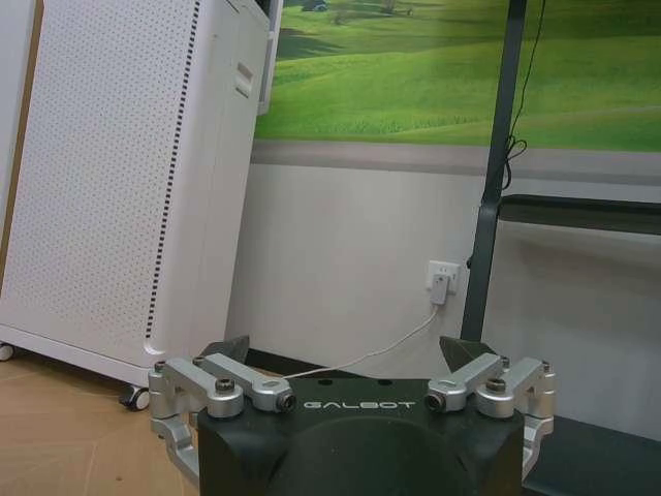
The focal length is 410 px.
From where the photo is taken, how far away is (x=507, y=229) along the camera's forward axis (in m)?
1.106

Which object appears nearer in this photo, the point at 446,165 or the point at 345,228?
the point at 446,165

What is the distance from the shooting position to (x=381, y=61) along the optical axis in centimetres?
125.2

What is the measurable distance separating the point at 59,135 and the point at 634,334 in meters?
1.538

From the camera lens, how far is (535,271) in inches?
42.44

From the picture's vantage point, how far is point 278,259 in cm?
134.3

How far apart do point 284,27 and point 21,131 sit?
865 millimetres

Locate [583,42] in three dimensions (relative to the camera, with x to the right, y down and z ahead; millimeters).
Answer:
(684, -552, 1062)

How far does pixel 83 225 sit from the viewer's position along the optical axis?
0.986 meters

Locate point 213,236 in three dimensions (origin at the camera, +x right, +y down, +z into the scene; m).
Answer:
(-0.288, -0.038, 1.039)

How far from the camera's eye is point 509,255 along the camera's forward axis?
1.102 meters

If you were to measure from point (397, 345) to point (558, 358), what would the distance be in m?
0.422

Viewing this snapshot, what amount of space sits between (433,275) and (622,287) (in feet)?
1.522

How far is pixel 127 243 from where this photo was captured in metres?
0.933

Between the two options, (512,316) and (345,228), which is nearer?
(512,316)

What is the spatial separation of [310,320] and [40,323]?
73.1 cm

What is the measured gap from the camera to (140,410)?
908mm

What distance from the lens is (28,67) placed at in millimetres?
1089

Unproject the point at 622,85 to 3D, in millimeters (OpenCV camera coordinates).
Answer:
(762, -425, 1027)

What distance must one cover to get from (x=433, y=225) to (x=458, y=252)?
10.4 cm
